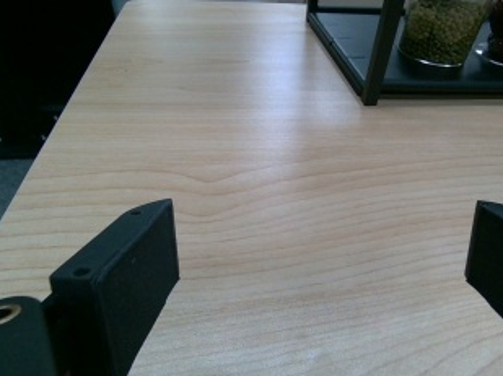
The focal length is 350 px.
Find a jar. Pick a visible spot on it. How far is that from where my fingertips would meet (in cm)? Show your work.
Where the fingertips would meet: pixel (319, 218), depth ~ 11.4 cm
Jar: pixel (443, 21), depth ~ 28.6 cm
Forward = object depth - fingertip depth = 28.6 - 11.4 = 17.2 cm
Right of the fingertips ~ 11.6 cm
Down from the fingertips ~ -14.9 cm
Total distance = sqrt(forward**2 + right**2 + down**2) = sqrt(17.2**2 + 11.6**2 + (-14.9)**2) = 25.5 cm
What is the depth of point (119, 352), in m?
0.066
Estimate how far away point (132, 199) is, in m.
0.173
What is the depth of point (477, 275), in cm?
9.5
